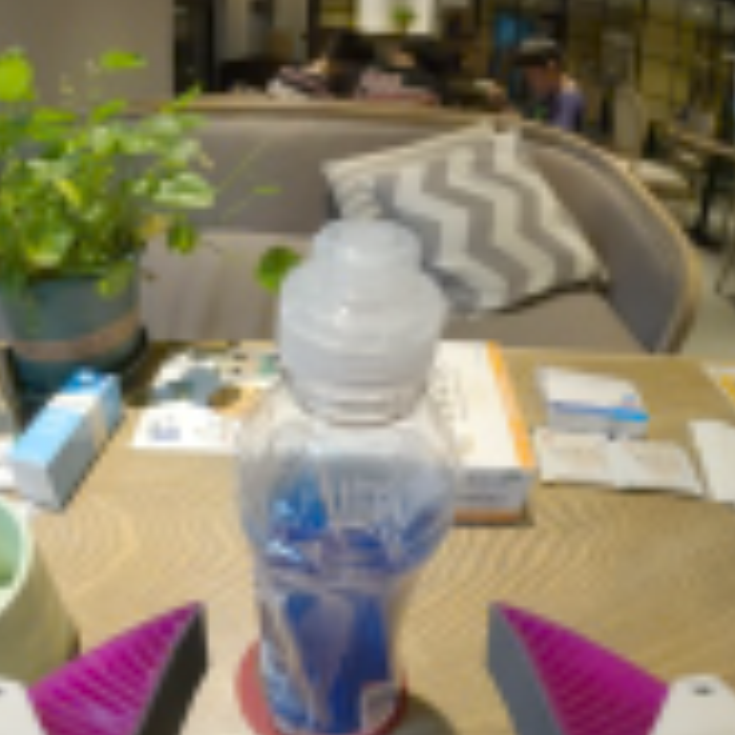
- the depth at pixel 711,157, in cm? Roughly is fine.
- 362 cm
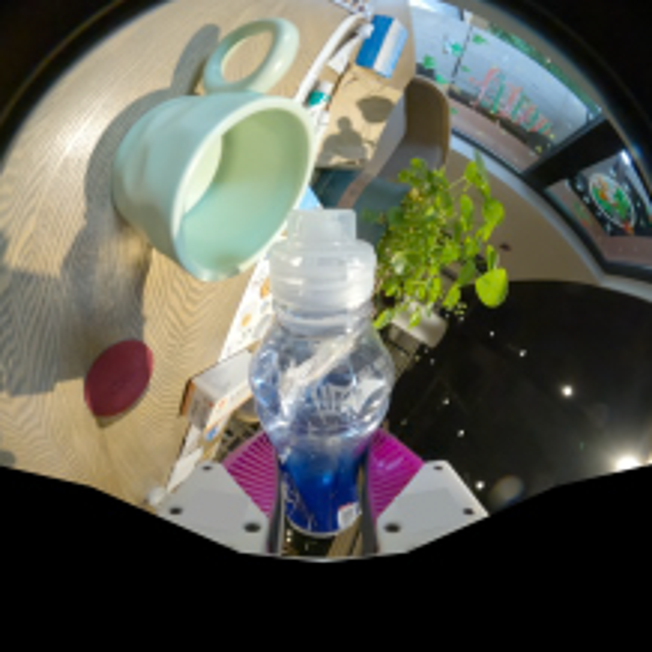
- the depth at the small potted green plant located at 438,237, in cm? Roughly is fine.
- 31 cm
